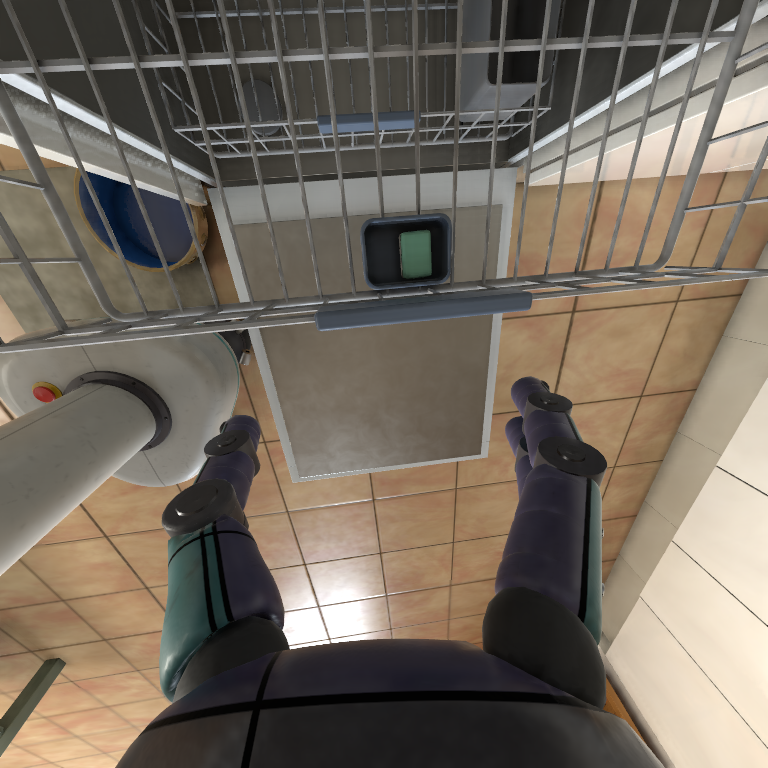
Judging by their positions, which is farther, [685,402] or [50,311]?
[685,402]

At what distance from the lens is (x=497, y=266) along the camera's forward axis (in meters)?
0.603

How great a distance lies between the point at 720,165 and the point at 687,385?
82.2 cm

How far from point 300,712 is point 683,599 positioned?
1.787 meters

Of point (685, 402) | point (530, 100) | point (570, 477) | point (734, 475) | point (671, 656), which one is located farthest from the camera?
point (671, 656)

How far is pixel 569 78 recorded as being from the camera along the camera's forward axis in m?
0.369

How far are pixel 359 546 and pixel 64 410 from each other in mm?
1102

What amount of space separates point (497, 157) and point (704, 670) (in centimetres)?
188.5

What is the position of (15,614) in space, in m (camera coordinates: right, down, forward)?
(-1.587, 0.993, 1.166)

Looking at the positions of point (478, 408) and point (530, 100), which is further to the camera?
point (478, 408)

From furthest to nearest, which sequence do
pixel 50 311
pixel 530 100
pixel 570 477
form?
pixel 530 100 > pixel 50 311 > pixel 570 477

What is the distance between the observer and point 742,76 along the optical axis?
0.231 m

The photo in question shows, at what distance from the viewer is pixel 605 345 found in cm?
89.3

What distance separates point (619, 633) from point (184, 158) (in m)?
2.431

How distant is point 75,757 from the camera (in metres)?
1.838

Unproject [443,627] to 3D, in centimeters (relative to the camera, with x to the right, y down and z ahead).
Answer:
(34.7, 142.2, 158.1)

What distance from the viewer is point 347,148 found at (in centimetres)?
45.7

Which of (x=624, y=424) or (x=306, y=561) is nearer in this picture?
(x=624, y=424)

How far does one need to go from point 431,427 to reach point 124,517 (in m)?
1.177

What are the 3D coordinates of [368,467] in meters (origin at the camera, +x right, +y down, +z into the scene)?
(-0.045, 0.245, 0.795)

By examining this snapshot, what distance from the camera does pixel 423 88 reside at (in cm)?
47.1

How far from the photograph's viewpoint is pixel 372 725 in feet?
0.073

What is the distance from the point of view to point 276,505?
1.049 m
